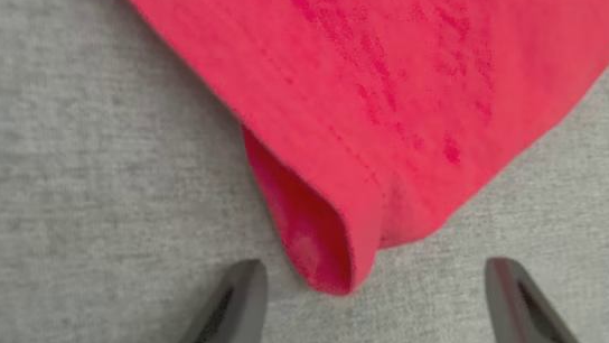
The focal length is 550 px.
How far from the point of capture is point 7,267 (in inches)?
3.61

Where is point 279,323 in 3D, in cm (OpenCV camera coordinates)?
(-0.5, 3.0, 11.1)

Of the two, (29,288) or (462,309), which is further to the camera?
(462,309)

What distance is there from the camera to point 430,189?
0.12 metres

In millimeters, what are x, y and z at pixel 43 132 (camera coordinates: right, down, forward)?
(-42, -6, 97)

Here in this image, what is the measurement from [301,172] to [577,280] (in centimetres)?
10.4

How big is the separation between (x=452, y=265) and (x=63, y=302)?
85mm

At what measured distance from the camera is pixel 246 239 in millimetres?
110

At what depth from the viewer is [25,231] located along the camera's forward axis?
0.09 metres

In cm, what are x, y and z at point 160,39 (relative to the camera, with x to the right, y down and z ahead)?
(-2.6, -2.4, 10.8)

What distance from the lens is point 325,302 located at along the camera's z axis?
0.12 m

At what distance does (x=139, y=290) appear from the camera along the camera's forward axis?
0.327 ft

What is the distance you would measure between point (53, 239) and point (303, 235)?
0.142ft

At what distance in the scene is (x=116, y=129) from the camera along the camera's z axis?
10.2cm

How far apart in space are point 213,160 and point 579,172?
119 mm

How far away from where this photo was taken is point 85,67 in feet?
0.34

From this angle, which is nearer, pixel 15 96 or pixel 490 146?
pixel 15 96

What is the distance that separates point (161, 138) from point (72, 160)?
0.050ft

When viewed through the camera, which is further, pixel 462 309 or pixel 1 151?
pixel 462 309

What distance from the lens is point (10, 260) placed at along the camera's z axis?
0.302ft
